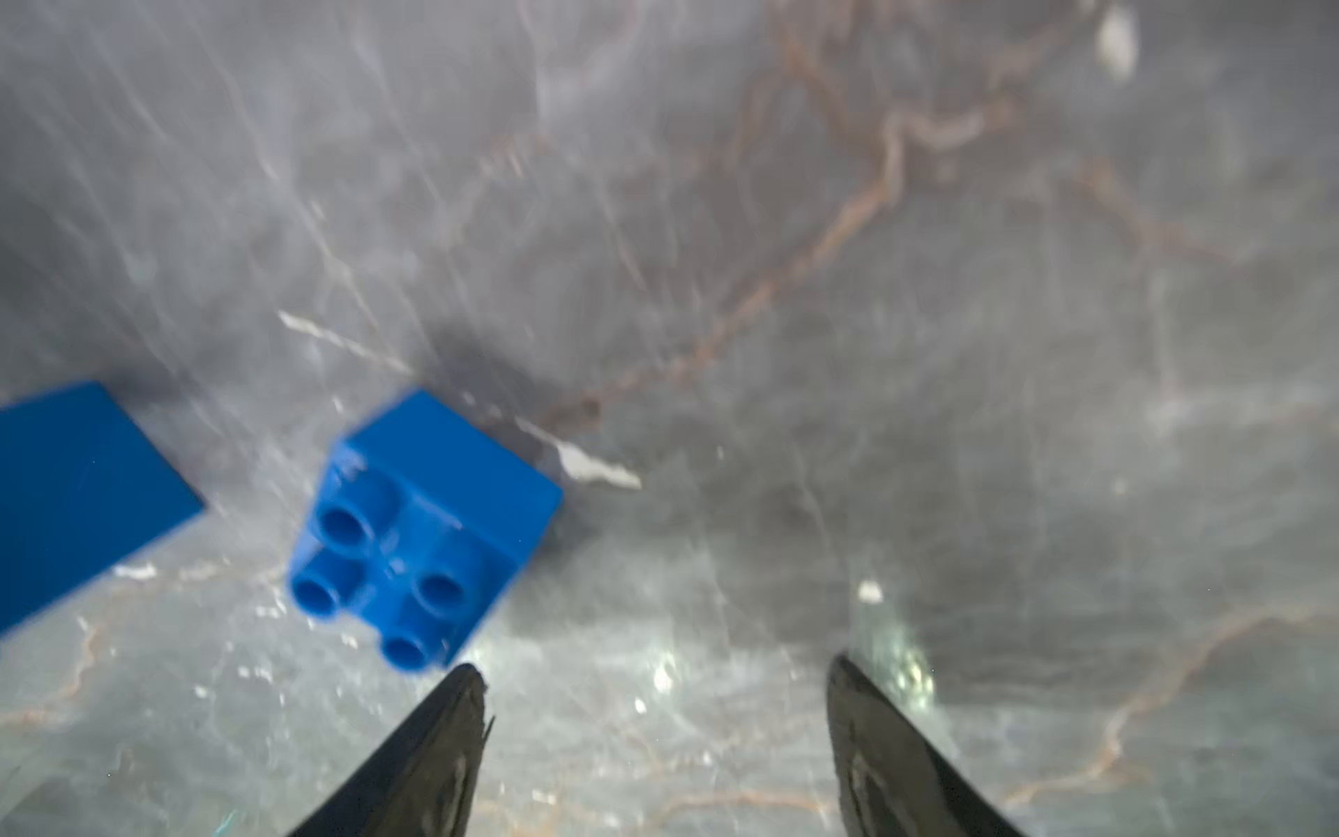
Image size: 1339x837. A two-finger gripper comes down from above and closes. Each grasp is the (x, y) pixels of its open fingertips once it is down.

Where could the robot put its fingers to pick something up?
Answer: [[312, 428], [578, 589]]

